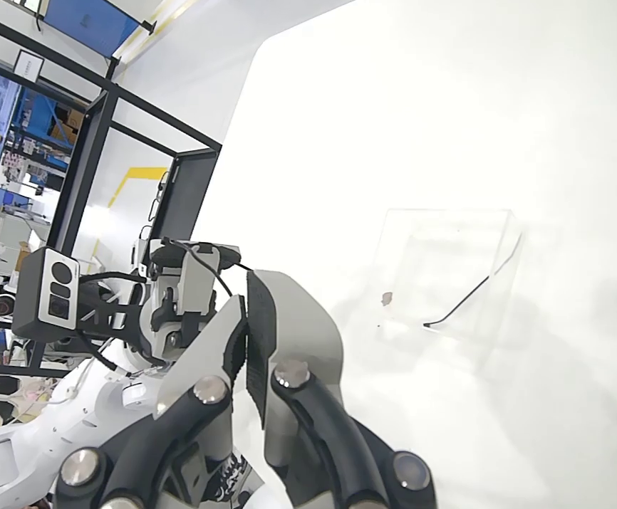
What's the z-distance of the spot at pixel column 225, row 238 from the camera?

The spot at pixel column 225, row 238 sits about 55.0 centimetres away.

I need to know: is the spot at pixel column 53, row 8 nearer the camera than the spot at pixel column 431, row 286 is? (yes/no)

No.

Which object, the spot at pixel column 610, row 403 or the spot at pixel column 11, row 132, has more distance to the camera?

Looks like the spot at pixel column 11, row 132.

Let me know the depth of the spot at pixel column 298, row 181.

Maybe 47.3 centimetres.

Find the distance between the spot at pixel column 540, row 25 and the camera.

31.5 centimetres from the camera.

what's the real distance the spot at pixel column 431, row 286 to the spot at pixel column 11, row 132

I'd say 535.6 centimetres.

